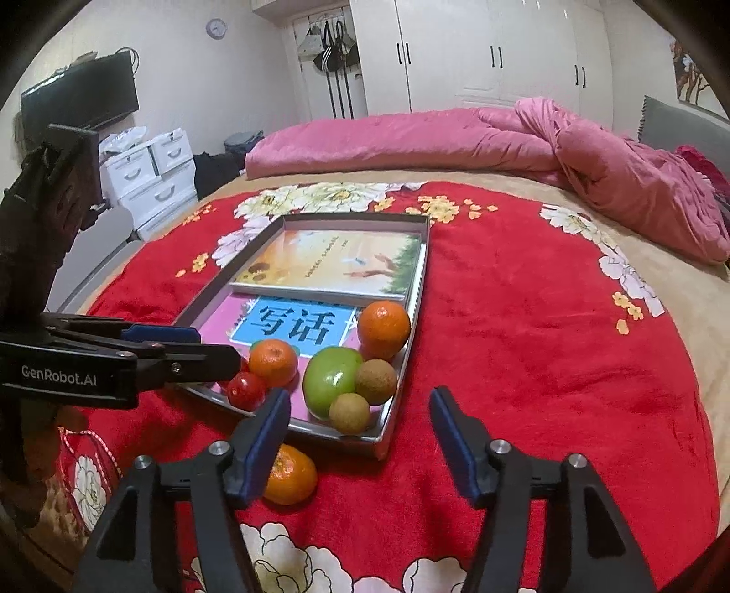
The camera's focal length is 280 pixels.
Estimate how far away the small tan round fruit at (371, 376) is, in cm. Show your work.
Physical size ≈ 2.5 cm
Opposite edges: (360, 365), (391, 396)
Size in pixels = √((391 − 360)² + (396 − 365)²) = 44 px
Distance = focal length × physical size / size in pixels = 280 × 2.5 / 44 = 15.9 cm
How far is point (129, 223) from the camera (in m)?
0.921
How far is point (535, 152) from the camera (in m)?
0.516
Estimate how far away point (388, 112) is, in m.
2.055
